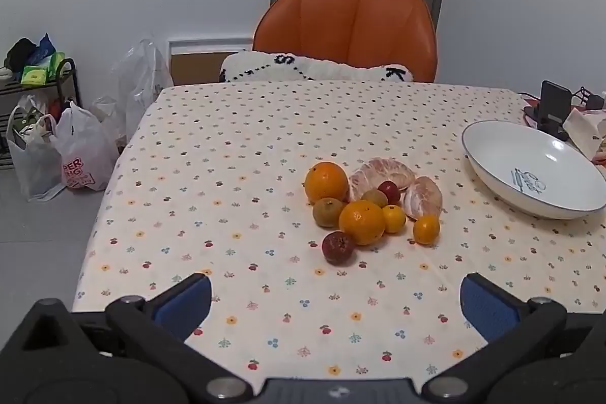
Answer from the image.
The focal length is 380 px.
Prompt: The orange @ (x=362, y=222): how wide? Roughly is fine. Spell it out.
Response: forty millimetres

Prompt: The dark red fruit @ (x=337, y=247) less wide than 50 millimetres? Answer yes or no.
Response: yes

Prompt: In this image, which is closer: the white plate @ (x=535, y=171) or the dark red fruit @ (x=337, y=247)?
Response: the dark red fruit

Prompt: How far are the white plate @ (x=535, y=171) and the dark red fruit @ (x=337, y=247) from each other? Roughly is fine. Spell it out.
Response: three hundred twenty-five millimetres

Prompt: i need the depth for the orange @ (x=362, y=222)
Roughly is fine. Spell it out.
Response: three hundred fifteen millimetres

